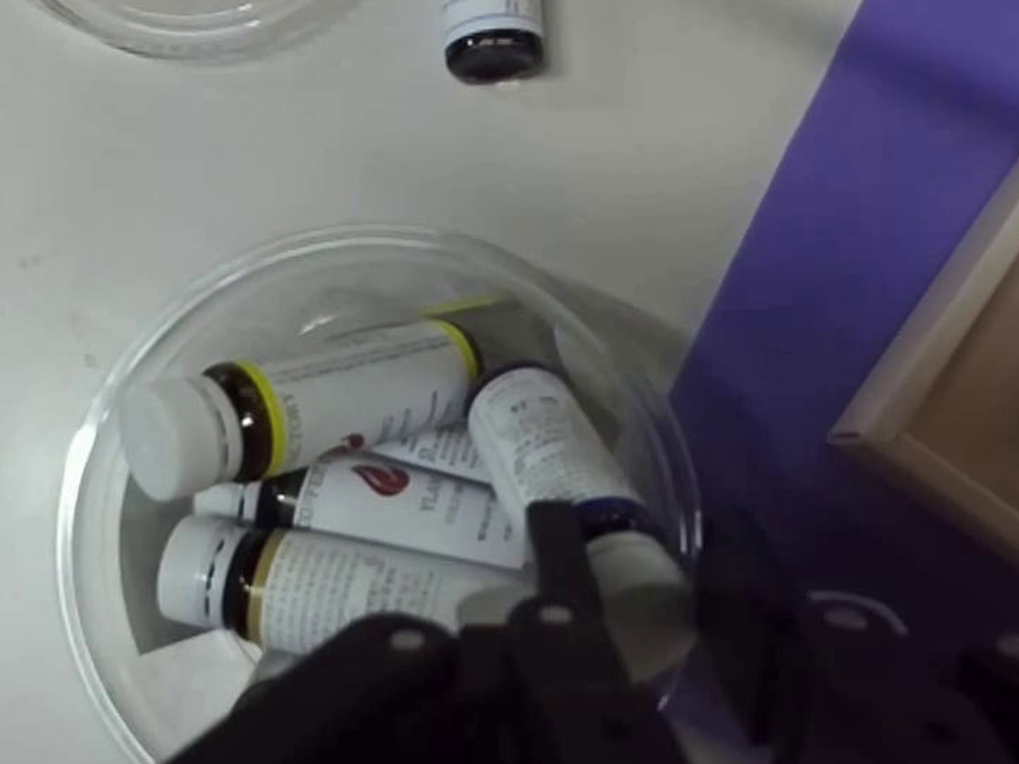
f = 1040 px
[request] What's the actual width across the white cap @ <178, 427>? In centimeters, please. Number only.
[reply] 2.1
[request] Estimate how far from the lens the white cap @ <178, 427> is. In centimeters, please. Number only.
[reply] 18.1
